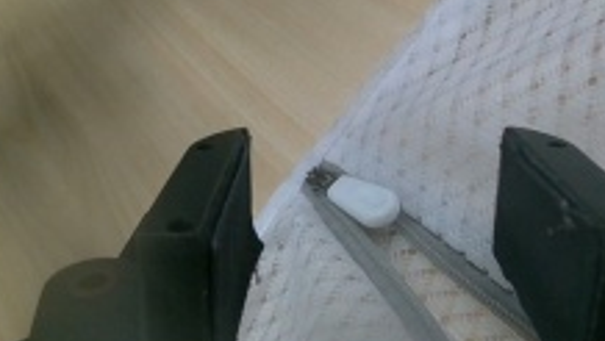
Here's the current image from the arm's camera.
The distance from the camera to the grey zipper track at (x=439, y=339) is 12.8 centimeters.
The distance of the grey zipper track at (x=439, y=339) from the spot at (x=359, y=239) is about 3.2 centimeters.
The actual distance between the spot at (x=475, y=336) and the spot at (x=15, y=153) is close to 19.4 centimeters.
Out of the spot at (x=434, y=15) and the spot at (x=475, y=336), closest to the camera is the spot at (x=475, y=336).
A straight line from the spot at (x=434, y=15) to the spot at (x=470, y=51) would be 1.8 centimeters long.
